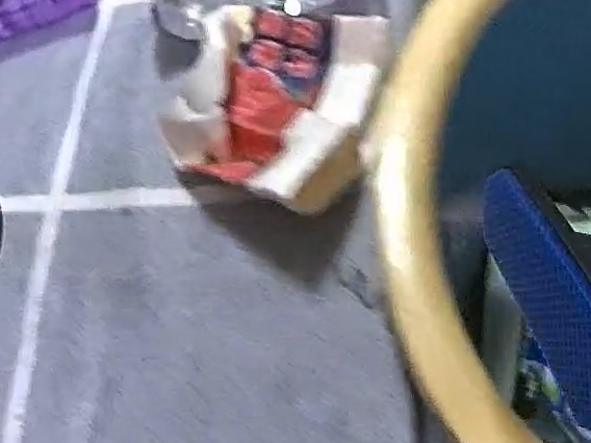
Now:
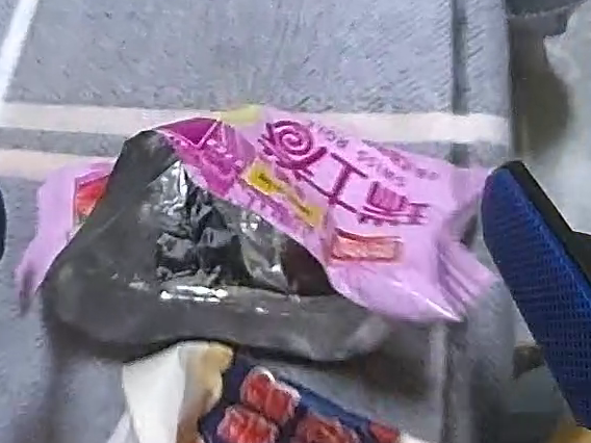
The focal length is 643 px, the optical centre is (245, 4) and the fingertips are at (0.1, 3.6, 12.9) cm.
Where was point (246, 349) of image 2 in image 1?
[261, 7]
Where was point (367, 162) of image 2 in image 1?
out of view
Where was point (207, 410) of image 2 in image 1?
[242, 41]
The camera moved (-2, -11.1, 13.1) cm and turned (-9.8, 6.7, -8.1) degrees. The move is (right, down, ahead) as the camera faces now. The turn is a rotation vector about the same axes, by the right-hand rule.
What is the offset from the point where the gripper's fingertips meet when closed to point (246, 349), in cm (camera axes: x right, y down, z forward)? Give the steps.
In image 1: (261, 7)
Lens distortion: too large to triangulate
Depth by eye ≈ 11.6 cm
Right of the camera ≈ 0.0 cm
Down from the camera ≈ 7.0 cm
From the fingertips = (right, down, depth) - fingertips = (0.0, 7.0, 11.6) - (0.1, 3.6, 12.9) = (-0.1, 3.4, -1.3) cm
Between the fingers? no
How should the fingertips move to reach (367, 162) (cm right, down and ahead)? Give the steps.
In image 1: out of view, so can't triangulate
Depth by eye ≈ 13.5 cm
Right of the camera ≈ 2.7 cm
Down from the camera ≈ 3.5 cm
From the fingertips = (right, down, depth) - fingertips = (2.7, 3.5, 13.5) - (0.1, 3.6, 12.9) = (2.6, -0.1, 0.6) cm
Between the fingers? maybe
